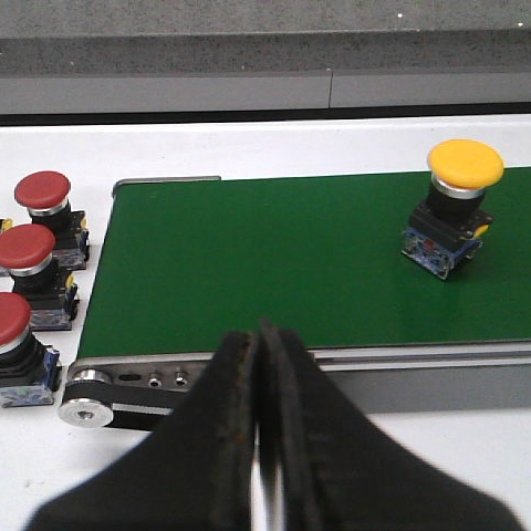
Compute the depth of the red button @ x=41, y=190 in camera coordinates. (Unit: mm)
approximately 385 millimeters
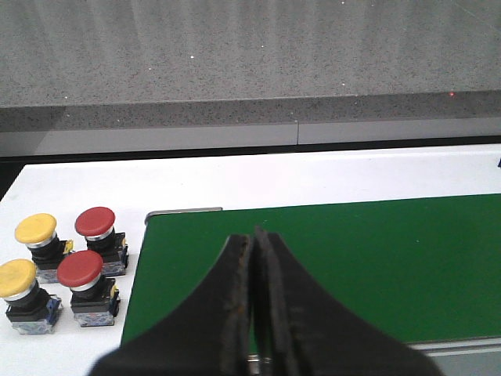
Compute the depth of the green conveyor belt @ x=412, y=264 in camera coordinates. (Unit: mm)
approximately 340 millimeters
